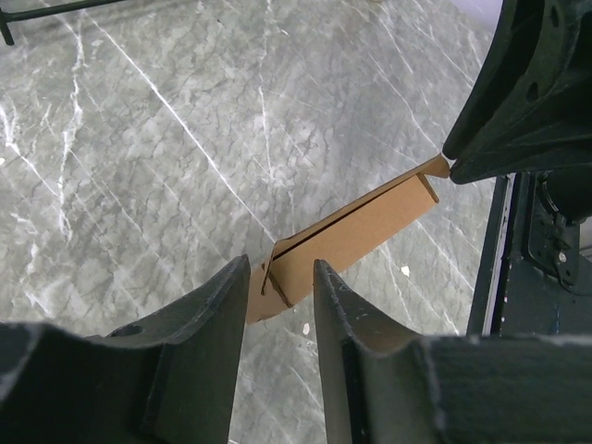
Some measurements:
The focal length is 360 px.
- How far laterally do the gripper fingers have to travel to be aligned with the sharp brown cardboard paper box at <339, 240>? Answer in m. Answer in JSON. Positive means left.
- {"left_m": -0.030}
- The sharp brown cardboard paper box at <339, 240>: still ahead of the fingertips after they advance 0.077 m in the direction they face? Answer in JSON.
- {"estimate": false}
